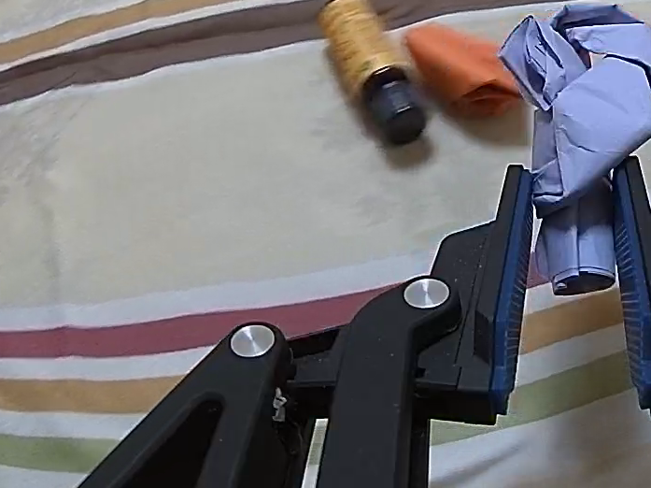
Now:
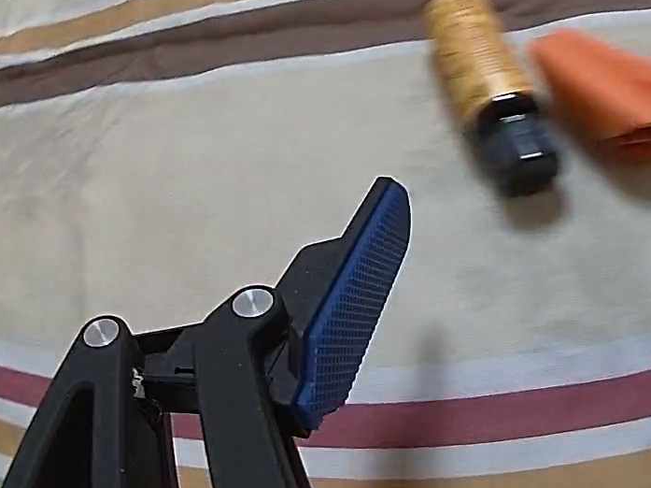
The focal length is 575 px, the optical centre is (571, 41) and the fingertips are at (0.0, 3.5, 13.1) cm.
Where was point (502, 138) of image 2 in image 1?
[381, 101]
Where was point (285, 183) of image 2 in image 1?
[220, 152]
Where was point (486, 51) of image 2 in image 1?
[367, 39]
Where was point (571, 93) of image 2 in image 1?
[432, 67]
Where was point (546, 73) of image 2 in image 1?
[414, 54]
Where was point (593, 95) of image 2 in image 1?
[449, 68]
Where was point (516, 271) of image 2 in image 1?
[397, 198]
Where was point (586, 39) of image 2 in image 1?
[445, 30]
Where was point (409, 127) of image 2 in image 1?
[312, 102]
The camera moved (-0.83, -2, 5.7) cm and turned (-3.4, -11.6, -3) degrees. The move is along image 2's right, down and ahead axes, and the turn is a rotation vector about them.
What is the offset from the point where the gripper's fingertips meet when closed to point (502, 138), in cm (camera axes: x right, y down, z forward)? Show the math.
In image 1: (381, 101)
Lens distortion: small
With the camera's turn undone = (381, 101) rotated by (3.4, 11.6, 3) degrees = (502, 58)
Shift in y = 58 - 138 = -80 px
Pixels from centre = 58 - 41 = 17 px
Depth = (focal length × move down - pixels from centre × move ahead) / shift = (575 × (-2) - 17 × 5.7) / (-80) = (-1150 - 96.9) / (-80) = -1246.9 / (-80) = 15.6 cm
Right of the camera = (x - centre x) × depth / focal length = (502 - 571) × 15.6 / 575 = -1.9 cm
Down from the camera = (y - centre y) × depth / focal length = (138 - 41) × 15.6 / 575 = 2.6 cm
From the fingertips = (right, down, depth) - fingertips = (-1.9, 2.6, 15.6) - (0.0, 3.5, 13.1) = (-1.9, -0.9, 2.5) cm
Between the fingers? no
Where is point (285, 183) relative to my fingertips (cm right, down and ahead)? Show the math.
In image 1: (220, 152)
Lens distortion: large, but it has little effect on this depth
With the camera's turn undone = (220, 152) rotated by (3.4, 11.6, 3) degrees = (362, 95)
Shift in y = 95 - 183 = -88 px
Pixels from centre = 95 - 41 = 54 px
Depth = (focal length × move down - pixels from centre × move ahead) / shift = (575 × (-2) - 54 × 5.7) / (-88) = (-1150 - 307.8) / (-88) = -1457.8 / (-88) = 16.6 cm
Right of the camera ≈ -9.3 cm
Down from the camera ≈ 4.6 cm
From the fingertips = (right, down, depth) - fingertips = (-9.3, 4.6, 16.6) - (0.0, 3.5, 13.1) = (-9.3, 1.1, 3.5) cm
Between the fingers? no
